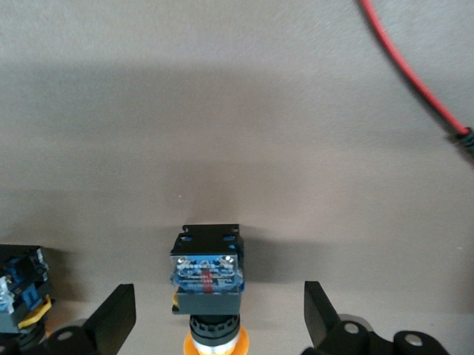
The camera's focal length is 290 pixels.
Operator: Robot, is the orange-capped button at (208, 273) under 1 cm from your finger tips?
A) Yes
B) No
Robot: B) No
